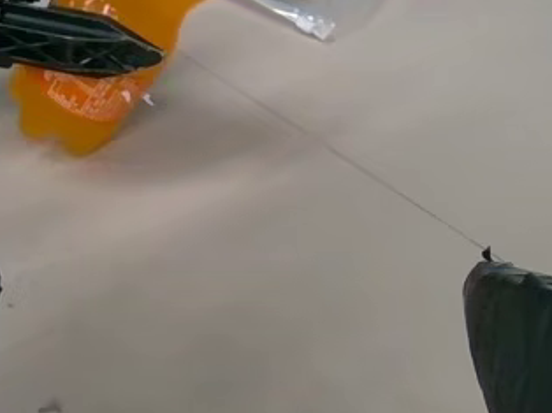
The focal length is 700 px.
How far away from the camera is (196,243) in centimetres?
30.3

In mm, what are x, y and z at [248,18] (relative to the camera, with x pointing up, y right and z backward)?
(130, -20, -487)

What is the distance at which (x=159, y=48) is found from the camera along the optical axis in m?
0.302

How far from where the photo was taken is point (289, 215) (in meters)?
0.328

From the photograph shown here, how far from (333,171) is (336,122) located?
0.048 meters

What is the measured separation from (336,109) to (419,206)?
8.9 centimetres

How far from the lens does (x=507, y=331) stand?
0.094 meters

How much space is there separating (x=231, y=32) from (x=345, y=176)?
6.42 inches

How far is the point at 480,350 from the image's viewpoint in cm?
10.2

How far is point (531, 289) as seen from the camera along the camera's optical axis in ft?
0.291

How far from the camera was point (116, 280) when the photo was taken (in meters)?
0.278

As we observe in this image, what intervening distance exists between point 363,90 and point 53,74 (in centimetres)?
19.7

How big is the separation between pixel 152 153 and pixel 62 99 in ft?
0.182

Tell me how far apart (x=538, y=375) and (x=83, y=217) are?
0.815 ft

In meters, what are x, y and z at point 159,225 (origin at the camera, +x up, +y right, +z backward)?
(-0.009, -0.052, -0.307)

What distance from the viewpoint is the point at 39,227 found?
0.963 feet

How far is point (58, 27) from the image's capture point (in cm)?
27.7

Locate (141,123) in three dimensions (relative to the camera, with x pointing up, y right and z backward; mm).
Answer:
(44, -72, -367)
